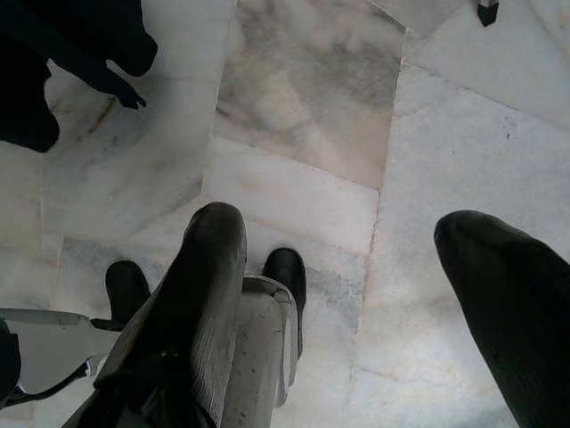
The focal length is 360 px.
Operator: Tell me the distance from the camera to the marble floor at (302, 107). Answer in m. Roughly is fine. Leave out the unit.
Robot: 0.60
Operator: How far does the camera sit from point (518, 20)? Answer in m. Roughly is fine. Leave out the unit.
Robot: 0.59
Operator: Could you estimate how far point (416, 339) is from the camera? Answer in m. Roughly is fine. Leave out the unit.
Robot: 0.60
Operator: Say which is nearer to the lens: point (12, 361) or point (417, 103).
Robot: point (12, 361)
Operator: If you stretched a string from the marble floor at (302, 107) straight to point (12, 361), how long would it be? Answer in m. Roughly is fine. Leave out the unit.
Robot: 0.50
